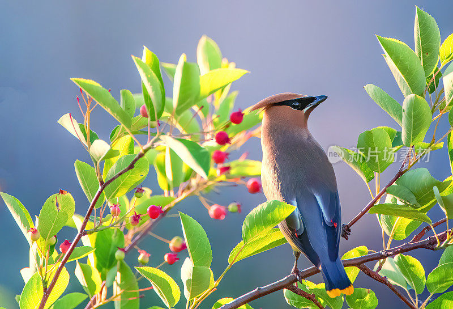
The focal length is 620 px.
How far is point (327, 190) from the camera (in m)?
0.466
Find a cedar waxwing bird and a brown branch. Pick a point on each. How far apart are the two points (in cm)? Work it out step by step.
Cedar waxwing bird: pixel (303, 185), depth: about 46.1 cm
Brown branch: pixel (373, 201), depth: about 43.5 cm
Offset in the image plane: about 4.6 cm
Depth offset = 46.1 - 43.5 = 2.6 cm
Straight-line distance = sqrt(offset in the image plane^2 + depth offset^2) = sqrt(4.6^2 + 2.6^2) = 5.3 cm
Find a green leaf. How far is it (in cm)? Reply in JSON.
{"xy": [426, 40], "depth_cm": 44.2}
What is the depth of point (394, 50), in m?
0.425
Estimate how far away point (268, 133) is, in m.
0.501
